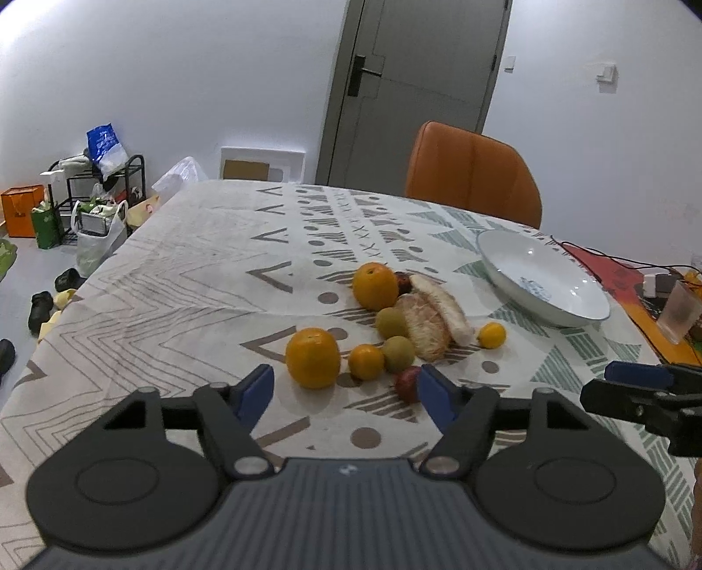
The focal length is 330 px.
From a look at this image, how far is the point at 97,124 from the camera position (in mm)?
1262

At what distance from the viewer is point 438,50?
1.34 meters

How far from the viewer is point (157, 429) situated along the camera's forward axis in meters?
0.07

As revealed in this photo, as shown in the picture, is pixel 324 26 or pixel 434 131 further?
pixel 324 26

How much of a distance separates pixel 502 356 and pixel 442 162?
641 millimetres

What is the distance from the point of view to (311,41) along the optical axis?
49.98 inches

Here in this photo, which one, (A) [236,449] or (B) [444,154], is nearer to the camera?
(A) [236,449]

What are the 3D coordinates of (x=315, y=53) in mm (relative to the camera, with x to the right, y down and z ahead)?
(-163, -1203, 1313)

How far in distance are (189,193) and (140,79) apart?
59.55 inches

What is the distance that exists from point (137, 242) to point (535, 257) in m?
0.53

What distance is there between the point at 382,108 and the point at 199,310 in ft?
5.40

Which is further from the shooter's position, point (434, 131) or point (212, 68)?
point (212, 68)

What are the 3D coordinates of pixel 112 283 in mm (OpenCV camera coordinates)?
(-215, -8, 241)

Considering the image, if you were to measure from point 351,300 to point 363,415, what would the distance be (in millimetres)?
123

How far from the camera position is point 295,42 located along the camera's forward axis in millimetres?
1264

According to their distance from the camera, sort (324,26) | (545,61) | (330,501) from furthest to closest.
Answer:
(324,26), (545,61), (330,501)

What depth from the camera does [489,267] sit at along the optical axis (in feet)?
1.12

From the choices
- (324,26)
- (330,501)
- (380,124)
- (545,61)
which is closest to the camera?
(330,501)

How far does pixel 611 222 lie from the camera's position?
0.85 metres

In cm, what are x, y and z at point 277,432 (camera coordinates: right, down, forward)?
(-4.1, 8.0, 17.3)

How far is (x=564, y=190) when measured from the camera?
1072mm

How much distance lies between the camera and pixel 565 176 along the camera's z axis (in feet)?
3.47

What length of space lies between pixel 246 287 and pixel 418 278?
15.6 cm
